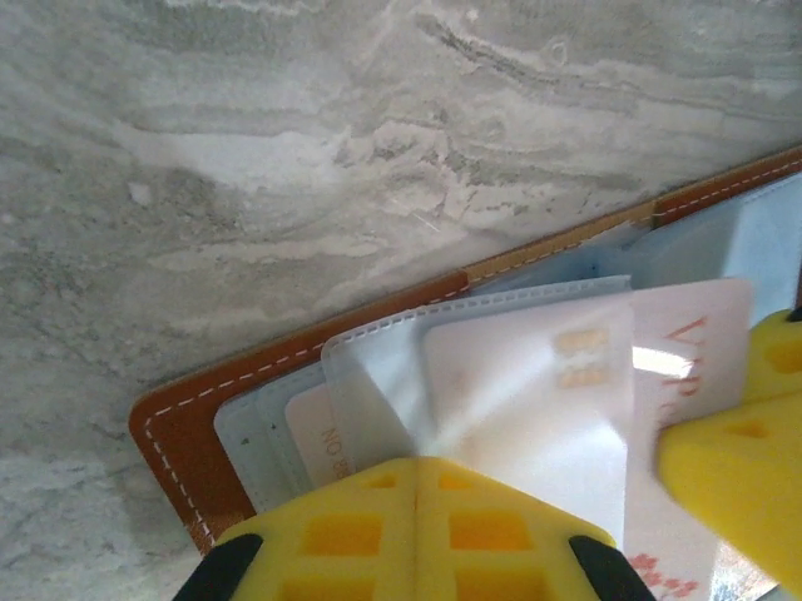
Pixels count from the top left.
finger-to-card holder at (177, 420) gap (m):
0.044
shift to point the jaws at the whitish credit card at (526, 390) (m; use signs: + is right and down):
(0.020, -0.020)
